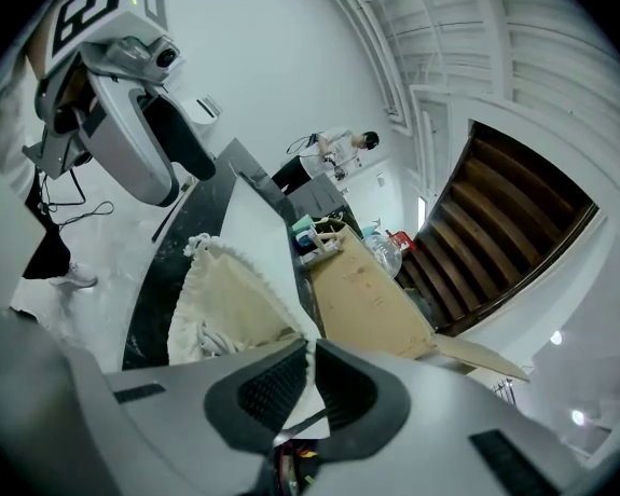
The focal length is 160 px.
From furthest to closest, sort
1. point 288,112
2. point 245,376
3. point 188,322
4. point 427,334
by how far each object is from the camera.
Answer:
point 288,112, point 427,334, point 188,322, point 245,376

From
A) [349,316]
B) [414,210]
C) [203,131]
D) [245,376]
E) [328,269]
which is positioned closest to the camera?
[245,376]

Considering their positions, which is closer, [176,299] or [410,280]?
[176,299]

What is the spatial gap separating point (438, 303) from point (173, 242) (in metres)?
2.61

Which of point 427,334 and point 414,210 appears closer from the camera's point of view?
point 427,334

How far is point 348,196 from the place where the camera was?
2.82m

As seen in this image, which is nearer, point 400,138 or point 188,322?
point 188,322

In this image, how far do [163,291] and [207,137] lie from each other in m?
2.46

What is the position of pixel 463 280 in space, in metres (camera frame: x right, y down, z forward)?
(1.747, 0.350, 1.415)

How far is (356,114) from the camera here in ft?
6.24

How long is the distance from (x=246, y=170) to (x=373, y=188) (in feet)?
8.95

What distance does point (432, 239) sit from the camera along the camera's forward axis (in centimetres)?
185.5

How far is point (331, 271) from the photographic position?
0.60 meters

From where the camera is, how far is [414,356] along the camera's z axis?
0.31m

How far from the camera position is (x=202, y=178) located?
5.74 inches

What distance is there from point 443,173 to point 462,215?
838 mm

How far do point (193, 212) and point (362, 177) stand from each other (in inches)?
111.65

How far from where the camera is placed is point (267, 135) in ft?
6.20

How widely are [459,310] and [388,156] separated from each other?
2498 mm

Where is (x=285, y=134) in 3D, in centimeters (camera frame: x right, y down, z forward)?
(-33.1, -152.1, 193.3)

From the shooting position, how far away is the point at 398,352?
33.1 cm

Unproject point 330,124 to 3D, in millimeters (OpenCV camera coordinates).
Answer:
(274, -1705, 1951)

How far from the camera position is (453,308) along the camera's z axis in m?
1.49
